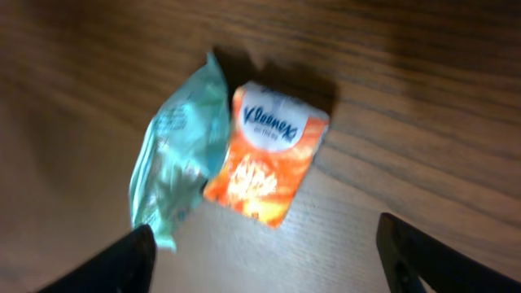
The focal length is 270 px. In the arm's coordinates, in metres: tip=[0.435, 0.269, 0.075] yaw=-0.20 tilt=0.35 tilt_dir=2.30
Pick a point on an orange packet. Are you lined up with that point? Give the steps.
Orange packet: pixel (281, 126)
Going straight down, the gripper lands at: (285, 190)
Error right in the image: about -0.003 m
Error up in the image: about 0.034 m
Image right, in the arm's axes = (cos(yaw), sin(yaw)) = (cos(-0.20), sin(-0.20)) = (0.980, -0.199)
Image up, in the arm's axes = (-sin(yaw), cos(yaw)) = (0.199, 0.980)
Move = error right * image right + error up * image up = -0.003 * (0.980, -0.199) + 0.034 * (0.199, 0.980) = (0.004, 0.034) m
Target = tip + move = (0.435, 0.269) + (0.004, 0.034) = (0.439, 0.303) m
Distance to move = sqrt(0.004^2 + 0.034^2) = 0.034 m
Lined up (within 0.02 m)? 0.034 >= 0.02, so no
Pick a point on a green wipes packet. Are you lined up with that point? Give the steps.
Green wipes packet: pixel (183, 149)
Going straight down, the gripper lands at: (285, 190)
Error right in the image: about -0.049 m
Error up in the image: about 0.024 m
Image right, in the arm's axes = (cos(yaw), sin(yaw)) = (cos(-0.20), sin(-0.20)) = (0.980, -0.199)
Image up, in the arm's axes = (-sin(yaw), cos(yaw)) = (0.199, 0.980)
Move = error right * image right + error up * image up = -0.049 * (0.980, -0.199) + 0.024 * (0.199, 0.980) = (-0.043, 0.033) m
Target = tip + move = (0.435, 0.269) + (-0.043, 0.033) = (0.392, 0.302) m
Distance to move = sqrt((-0.043)^2 + 0.033^2) = 0.054 m
Lined up (within 0.02 m)? 0.054 >= 0.02, so no
